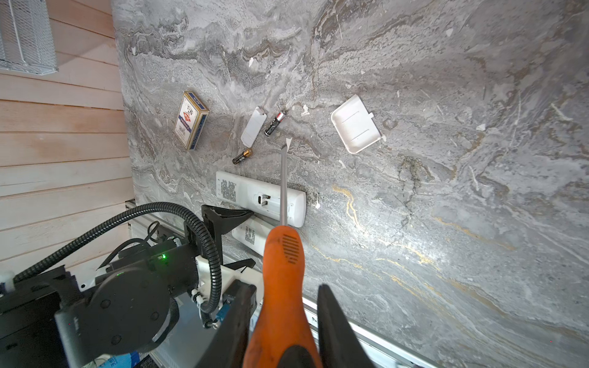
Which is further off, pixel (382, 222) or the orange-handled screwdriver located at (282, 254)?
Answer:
Pixel (382, 222)
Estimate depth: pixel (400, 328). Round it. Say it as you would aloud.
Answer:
Twenty-five centimetres
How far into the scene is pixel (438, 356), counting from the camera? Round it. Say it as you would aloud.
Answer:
Twenty-four centimetres
